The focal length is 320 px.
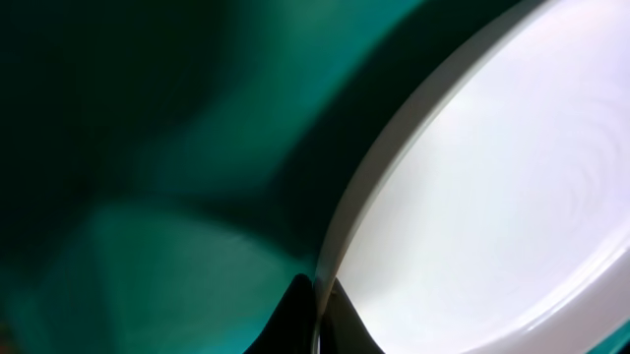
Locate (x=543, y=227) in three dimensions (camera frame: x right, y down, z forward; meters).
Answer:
(0.087, 0.019, 0.121)

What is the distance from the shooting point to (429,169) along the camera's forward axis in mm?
91

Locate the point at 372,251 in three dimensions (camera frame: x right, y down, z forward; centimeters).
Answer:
(1.7, 2.2, 9.5)

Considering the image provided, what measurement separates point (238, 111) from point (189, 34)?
0.02m

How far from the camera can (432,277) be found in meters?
0.11

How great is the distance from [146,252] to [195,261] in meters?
0.01

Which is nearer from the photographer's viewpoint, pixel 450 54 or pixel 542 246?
pixel 450 54

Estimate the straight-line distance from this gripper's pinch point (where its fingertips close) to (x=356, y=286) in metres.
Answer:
0.01

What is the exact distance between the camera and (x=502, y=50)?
0.08 metres

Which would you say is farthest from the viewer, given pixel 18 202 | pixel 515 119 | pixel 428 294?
pixel 428 294

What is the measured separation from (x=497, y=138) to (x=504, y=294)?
0.08 meters

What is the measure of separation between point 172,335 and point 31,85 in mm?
81

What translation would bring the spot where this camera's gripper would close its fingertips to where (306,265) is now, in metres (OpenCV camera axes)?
(-0.002, -0.006, 0.008)

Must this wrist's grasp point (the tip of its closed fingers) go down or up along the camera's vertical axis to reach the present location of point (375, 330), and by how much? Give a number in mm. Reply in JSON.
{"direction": "down", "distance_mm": 20}

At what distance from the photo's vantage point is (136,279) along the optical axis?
0.09 m

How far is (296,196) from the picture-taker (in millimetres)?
90

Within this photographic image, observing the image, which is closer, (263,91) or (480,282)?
(263,91)

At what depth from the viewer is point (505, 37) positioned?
7.7 cm

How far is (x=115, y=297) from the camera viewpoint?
0.09 metres

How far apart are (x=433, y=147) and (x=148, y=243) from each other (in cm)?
8.0

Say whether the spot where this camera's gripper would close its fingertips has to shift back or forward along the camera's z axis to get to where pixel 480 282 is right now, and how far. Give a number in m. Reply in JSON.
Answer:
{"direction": "forward", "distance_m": 0.027}

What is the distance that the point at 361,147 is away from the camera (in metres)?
0.09

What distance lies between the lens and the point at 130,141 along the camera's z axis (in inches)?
2.76

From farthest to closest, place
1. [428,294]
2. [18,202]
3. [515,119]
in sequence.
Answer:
1. [428,294]
2. [515,119]
3. [18,202]

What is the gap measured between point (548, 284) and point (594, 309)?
3.5cm

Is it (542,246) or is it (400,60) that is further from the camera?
(542,246)

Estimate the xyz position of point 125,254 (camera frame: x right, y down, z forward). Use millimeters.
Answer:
(-50, 20, 82)
